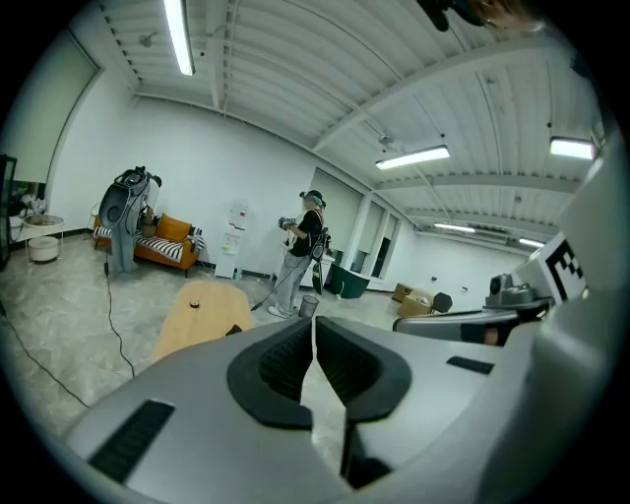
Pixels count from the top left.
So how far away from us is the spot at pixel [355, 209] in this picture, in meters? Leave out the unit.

3.590

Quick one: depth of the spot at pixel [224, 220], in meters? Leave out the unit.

2.185

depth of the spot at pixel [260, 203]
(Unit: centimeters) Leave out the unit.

241.2

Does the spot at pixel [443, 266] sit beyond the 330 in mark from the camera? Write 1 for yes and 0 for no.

0

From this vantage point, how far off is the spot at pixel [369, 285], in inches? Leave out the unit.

164.4

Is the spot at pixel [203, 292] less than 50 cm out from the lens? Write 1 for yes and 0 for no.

0

